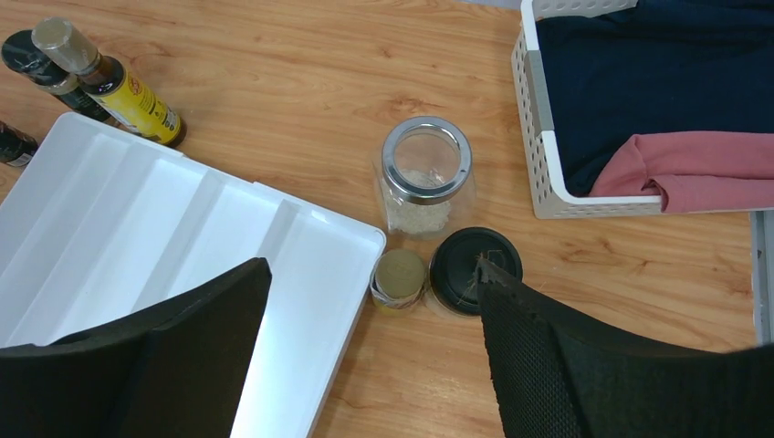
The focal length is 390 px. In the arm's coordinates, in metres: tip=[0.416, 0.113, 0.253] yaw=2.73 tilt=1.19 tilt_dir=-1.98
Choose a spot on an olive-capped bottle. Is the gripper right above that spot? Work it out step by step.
Olive-capped bottle: pixel (111, 84)
Where the gripper would land: (377, 316)
Error right in the image ≈ -0.217 m
Error up in the image ≈ 0.174 m
Image right, in the arm's axes = (cos(yaw), sin(yaw)) = (cos(2.73), sin(2.73)) = (-0.916, 0.400)
Image up, in the arm's axes = (-sin(yaw), cos(yaw)) = (-0.400, -0.916)
Move = error right · image right + error up · image up = -0.217 · (-0.916, 0.400) + 0.174 · (-0.400, -0.916) = (0.129, -0.246) m
Goal = tip + move = (0.416, 0.113) + (0.129, -0.246) = (0.545, -0.133) m
Length of the move = √(0.129² + (-0.246)²) = 0.278 m
Lined up (within 0.02 m)? 0.278 ≥ 0.02, so no
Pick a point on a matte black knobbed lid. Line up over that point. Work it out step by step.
Matte black knobbed lid: pixel (476, 242)
Where the gripper would land: (377, 316)
Error right in the image ≈ 0.071 m
Error up in the image ≈ 0.043 m
Image right, in the arm's axes = (cos(yaw), sin(yaw)) = (cos(2.73), sin(2.73)) = (-0.916, 0.400)
Image up, in the arm's axes = (-sin(yaw), cos(yaw)) = (-0.400, -0.916)
Move = error right · image right + error up · image up = 0.071 · (-0.916, 0.400) + 0.043 · (-0.400, -0.916) = (-0.082, -0.011) m
Goal = tip + move = (0.416, 0.113) + (-0.082, -0.011) = (0.334, 0.102) m
Length of the move = √((-0.082)² + (-0.011)²) = 0.083 m
Already lined up (within 0.02 m)? 0.083 ≥ 0.02, so no
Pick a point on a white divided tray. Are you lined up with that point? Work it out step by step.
White divided tray: pixel (130, 223)
Where the gripper would land: (377, 316)
Error right in the image ≈ -0.248 m
Error up in the image ≈ 0.089 m
Image right, in the arm's axes = (cos(yaw), sin(yaw)) = (cos(2.73), sin(2.73)) = (-0.916, 0.400)
Image up, in the arm's axes = (-sin(yaw), cos(yaw)) = (-0.400, -0.916)
Move = error right · image right + error up · image up = -0.248 · (-0.916, 0.400) + 0.089 · (-0.400, -0.916) = (0.192, -0.181) m
Goal = tip + move = (0.416, 0.113) + (0.192, -0.181) = (0.608, -0.068) m
Length of the move = √(0.192² + (-0.181)²) = 0.264 m
Lined up (within 0.02 m)? 0.264 ≥ 0.02, so no
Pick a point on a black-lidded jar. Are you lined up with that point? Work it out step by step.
Black-lidded jar: pixel (25, 59)
Where the gripper would land: (377, 316)
Error right in the image ≈ -0.292 m
Error up in the image ≈ 0.196 m
Image right, in the arm's axes = (cos(yaw), sin(yaw)) = (cos(2.73), sin(2.73)) = (-0.916, 0.400)
Image up, in the arm's axes = (-sin(yaw), cos(yaw)) = (-0.400, -0.916)
Move = error right · image right + error up · image up = -0.292 · (-0.916, 0.400) + 0.196 · (-0.400, -0.916) = (0.189, -0.296) m
Goal = tip + move = (0.416, 0.113) + (0.189, -0.296) = (0.605, -0.183) m
Length of the move = √(0.189² + (-0.296)²) = 0.351 m
Lined up (within 0.02 m)? 0.351 ≥ 0.02, so no
